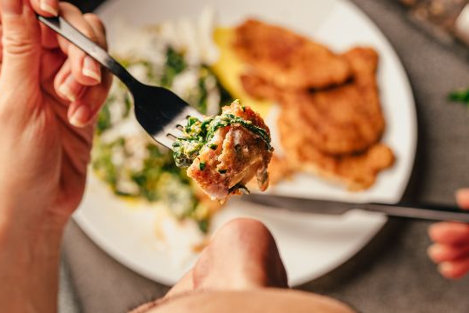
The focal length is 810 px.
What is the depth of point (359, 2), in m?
0.643
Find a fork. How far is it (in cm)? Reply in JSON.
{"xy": [144, 96], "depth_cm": 44.1}
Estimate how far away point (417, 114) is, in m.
0.628
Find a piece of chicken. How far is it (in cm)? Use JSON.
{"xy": [229, 151], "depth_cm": 40.3}
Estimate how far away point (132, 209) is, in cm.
61.1
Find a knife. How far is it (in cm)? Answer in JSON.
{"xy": [399, 209], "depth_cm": 55.7}
